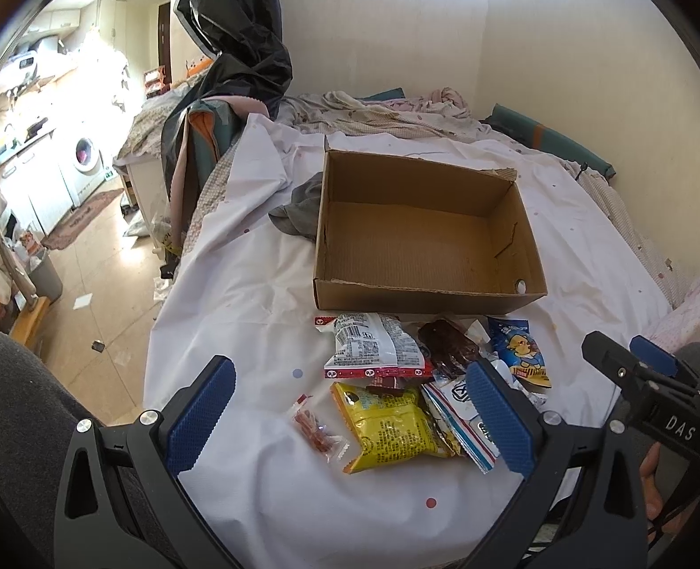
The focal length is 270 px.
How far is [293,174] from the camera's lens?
571mm

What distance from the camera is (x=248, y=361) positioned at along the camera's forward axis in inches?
10.65

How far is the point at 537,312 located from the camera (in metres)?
0.341

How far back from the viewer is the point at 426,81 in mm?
1410

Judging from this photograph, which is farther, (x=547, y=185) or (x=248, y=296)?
(x=547, y=185)

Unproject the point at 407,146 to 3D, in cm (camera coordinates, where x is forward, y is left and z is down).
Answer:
(81.8, -19.2, -46.1)

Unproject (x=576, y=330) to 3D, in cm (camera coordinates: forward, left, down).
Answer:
(30.9, -34.9, 7.3)

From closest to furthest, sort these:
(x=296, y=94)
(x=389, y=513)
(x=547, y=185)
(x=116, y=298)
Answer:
(x=389, y=513)
(x=547, y=185)
(x=116, y=298)
(x=296, y=94)

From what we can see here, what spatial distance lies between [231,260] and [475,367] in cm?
36.5

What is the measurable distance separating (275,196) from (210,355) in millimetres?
354

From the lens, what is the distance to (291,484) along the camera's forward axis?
0.179m

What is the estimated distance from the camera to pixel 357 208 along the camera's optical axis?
40.5cm

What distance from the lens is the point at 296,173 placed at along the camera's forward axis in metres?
0.576

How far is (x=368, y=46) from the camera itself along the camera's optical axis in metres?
1.210

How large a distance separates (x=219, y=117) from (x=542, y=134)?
4.754 ft

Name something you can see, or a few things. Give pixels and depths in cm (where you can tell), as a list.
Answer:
- floor (104, 272)
- white-and-red packet (370, 347): 23.1 cm
- blue bear packet (524, 352): 27.0 cm
- grey cloth (302, 209): 42.5 cm
- dark brown snack (450, 347): 26.3 cm
- empty open cardboard box (330, 245)

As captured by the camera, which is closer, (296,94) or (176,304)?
(176,304)

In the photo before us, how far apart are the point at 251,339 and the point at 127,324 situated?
917 mm
